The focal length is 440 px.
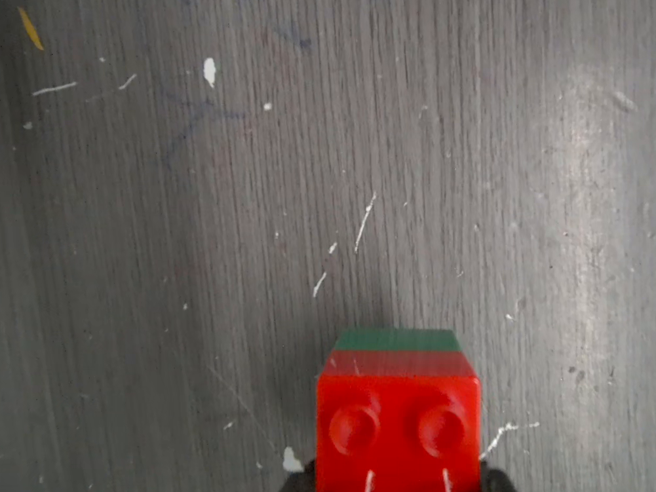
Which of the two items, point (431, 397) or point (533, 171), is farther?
point (533, 171)

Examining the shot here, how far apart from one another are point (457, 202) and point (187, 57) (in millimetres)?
107

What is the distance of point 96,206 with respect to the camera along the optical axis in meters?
0.174

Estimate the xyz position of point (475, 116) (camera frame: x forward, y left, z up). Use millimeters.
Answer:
(149, -53, 43)

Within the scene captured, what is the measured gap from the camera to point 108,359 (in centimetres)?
17.8

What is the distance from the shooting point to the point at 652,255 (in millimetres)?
143

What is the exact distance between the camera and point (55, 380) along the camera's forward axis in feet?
0.597

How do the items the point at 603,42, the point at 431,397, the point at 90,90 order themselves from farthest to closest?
the point at 90,90 > the point at 603,42 > the point at 431,397

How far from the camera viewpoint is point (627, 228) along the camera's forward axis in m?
0.144

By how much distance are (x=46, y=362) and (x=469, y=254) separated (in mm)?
163

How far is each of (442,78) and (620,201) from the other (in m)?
0.075

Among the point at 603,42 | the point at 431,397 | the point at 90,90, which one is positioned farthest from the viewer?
the point at 90,90

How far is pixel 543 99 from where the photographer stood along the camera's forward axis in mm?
145

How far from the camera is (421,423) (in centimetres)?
7.5

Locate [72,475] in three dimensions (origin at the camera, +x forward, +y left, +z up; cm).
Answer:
(18.4, 9.6, -8.3)

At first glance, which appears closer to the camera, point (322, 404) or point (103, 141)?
point (322, 404)

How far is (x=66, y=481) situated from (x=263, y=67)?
0.166 meters

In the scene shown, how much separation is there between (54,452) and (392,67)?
0.186 meters

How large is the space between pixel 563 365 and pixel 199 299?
0.447ft

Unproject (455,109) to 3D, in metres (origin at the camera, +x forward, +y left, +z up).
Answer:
(0.150, -0.046, 0.045)

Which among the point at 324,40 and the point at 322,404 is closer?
the point at 322,404

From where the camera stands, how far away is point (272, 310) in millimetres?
166

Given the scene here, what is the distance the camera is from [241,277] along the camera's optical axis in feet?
0.548
